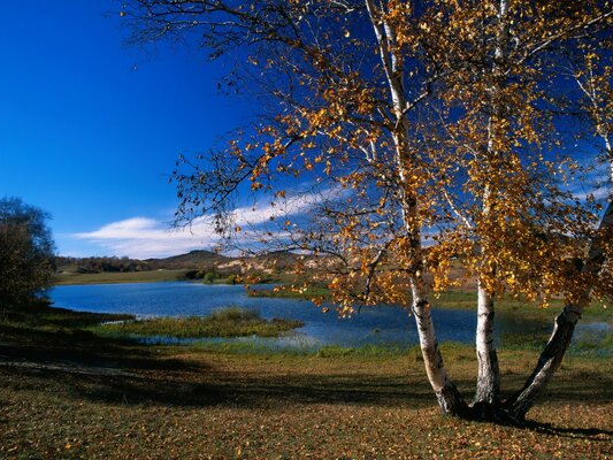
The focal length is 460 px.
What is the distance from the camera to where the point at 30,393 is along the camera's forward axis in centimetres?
1274

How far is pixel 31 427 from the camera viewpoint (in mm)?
9460

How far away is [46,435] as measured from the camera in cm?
895

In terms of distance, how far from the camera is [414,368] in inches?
848

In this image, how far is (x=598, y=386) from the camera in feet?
52.9

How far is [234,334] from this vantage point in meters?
37.5

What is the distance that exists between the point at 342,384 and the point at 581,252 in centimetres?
1209

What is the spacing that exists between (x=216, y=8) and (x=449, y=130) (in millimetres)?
4711

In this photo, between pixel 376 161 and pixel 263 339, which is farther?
pixel 263 339

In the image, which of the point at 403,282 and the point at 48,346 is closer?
the point at 403,282

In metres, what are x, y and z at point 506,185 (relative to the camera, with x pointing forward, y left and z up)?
(6.88, -3.05, 0.67)

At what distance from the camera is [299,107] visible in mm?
8208

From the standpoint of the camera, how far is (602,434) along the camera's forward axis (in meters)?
9.83

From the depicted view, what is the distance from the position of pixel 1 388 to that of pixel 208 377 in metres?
7.77

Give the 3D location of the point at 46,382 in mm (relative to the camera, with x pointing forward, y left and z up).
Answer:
(14532, 8144, -4781)

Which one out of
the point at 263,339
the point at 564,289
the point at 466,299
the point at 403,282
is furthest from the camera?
the point at 466,299

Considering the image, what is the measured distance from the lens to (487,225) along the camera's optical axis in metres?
6.81

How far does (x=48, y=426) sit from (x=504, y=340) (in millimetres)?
27919

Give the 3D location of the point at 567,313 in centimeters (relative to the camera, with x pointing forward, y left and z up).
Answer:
(914, -530, -169)

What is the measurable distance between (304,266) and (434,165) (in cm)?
289

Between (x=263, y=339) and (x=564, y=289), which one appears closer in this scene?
(x=564, y=289)

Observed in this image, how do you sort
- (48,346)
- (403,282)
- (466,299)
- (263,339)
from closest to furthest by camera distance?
(403,282)
(48,346)
(263,339)
(466,299)

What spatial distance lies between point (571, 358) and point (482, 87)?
21300mm
